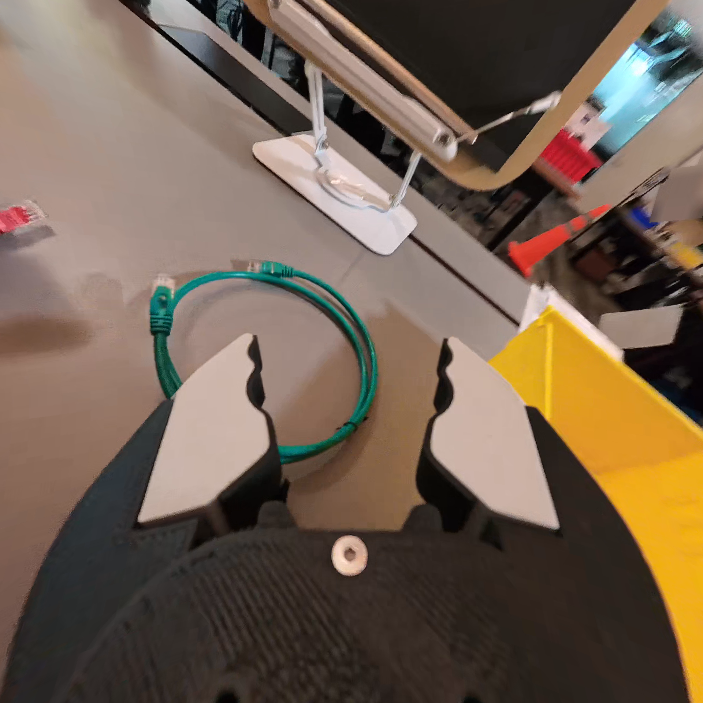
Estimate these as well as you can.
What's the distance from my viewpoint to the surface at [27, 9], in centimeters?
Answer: 32.4cm
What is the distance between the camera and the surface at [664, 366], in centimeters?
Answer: 186.3cm
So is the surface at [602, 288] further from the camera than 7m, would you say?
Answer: no
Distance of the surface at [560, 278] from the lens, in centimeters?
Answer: 316.0cm
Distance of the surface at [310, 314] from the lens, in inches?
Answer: 10.8in
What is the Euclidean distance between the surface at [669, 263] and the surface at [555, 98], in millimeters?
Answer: 4706mm
